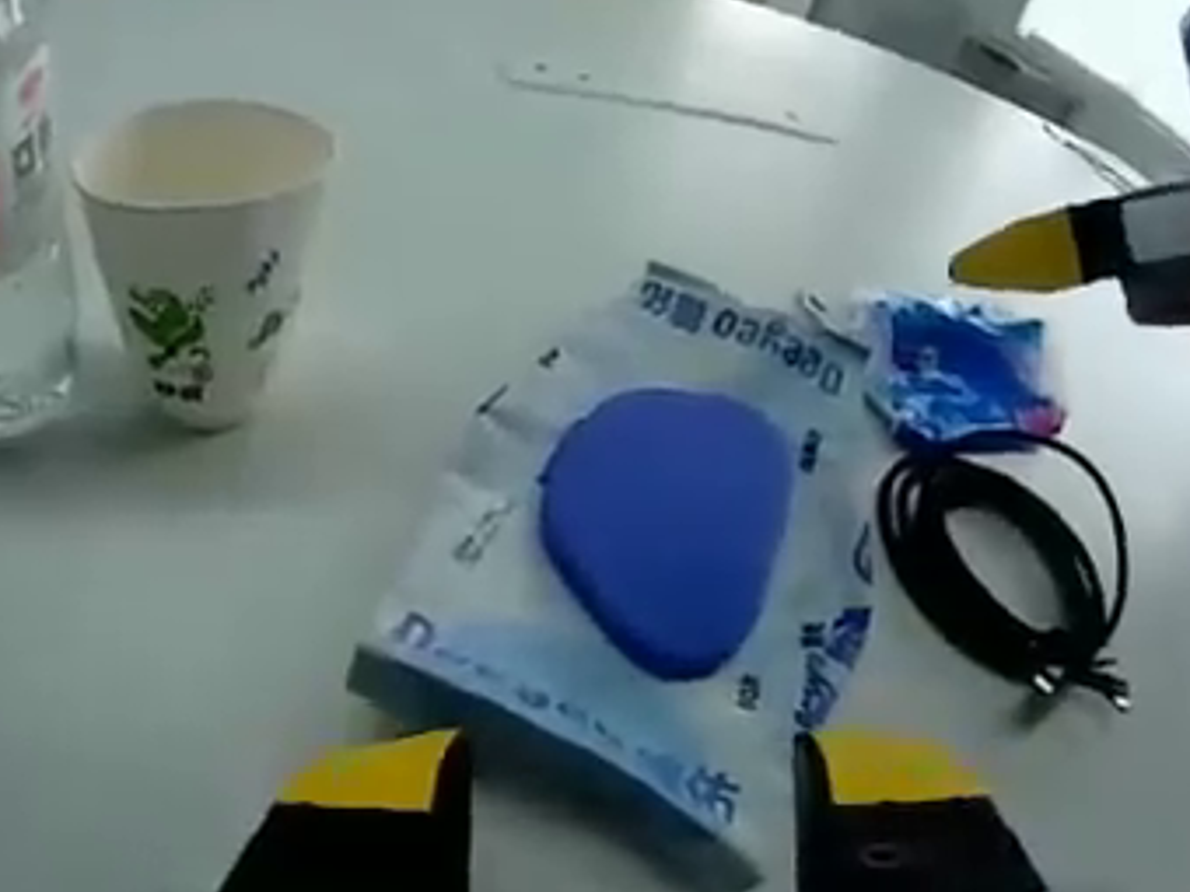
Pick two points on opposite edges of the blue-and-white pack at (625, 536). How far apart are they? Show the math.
Real size ~ 13.3 cm
Edges: (457, 454), (860, 651)
Apparent size = sqrt((860 - 457)**2 + (651 - 454)**2) = 449 px
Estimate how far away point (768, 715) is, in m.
0.180
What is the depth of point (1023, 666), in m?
0.222
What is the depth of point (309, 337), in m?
0.238
